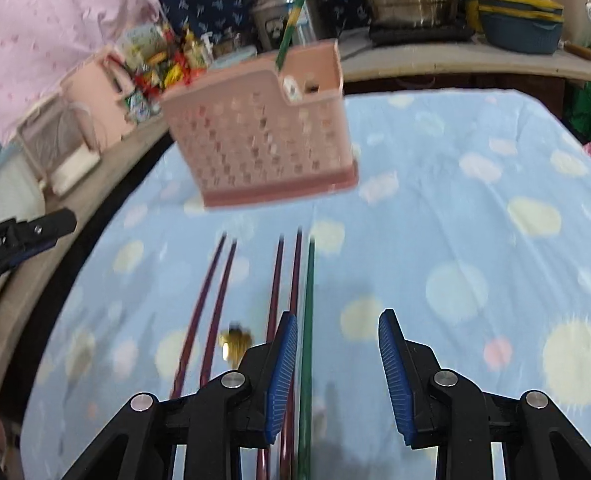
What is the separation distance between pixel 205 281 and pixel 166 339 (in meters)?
0.066

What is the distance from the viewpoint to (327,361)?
0.637 ft

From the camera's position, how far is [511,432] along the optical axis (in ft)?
0.176

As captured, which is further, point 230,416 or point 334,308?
point 334,308

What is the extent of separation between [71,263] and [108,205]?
12.9 cm

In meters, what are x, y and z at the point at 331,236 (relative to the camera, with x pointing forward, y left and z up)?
(0.271, -0.031, 0.003)

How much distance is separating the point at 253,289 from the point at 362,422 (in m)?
0.141

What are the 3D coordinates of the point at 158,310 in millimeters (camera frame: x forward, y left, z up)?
(275, 134, -67)

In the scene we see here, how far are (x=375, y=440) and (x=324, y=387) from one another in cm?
4.9

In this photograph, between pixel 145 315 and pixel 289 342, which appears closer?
pixel 289 342

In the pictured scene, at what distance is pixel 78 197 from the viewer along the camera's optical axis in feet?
1.613

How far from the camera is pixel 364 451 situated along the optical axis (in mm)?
145

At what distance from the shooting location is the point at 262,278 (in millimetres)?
262

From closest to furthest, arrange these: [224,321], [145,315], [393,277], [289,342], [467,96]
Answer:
[289,342] → [393,277] → [224,321] → [145,315] → [467,96]

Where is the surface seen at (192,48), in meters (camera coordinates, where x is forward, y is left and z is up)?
(0.927, 0.398, 0.690)

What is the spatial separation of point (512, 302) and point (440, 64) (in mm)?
520

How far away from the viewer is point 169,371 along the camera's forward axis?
0.737 ft

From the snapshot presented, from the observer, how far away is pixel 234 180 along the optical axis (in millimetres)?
331

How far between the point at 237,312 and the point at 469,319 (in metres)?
0.177

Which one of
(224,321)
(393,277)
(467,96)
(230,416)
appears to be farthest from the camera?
(467,96)

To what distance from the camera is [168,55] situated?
969mm

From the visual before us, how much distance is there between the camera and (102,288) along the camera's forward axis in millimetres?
329

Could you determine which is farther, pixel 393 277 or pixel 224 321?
pixel 224 321
